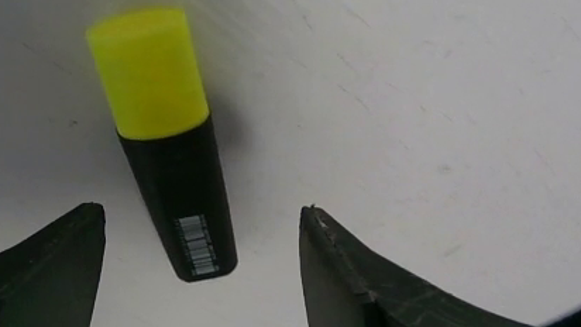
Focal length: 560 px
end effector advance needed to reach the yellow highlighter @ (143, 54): 1.1 in.
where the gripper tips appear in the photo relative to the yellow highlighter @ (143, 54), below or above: Below.
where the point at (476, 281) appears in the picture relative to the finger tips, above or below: Below.
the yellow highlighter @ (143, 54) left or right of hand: Left.
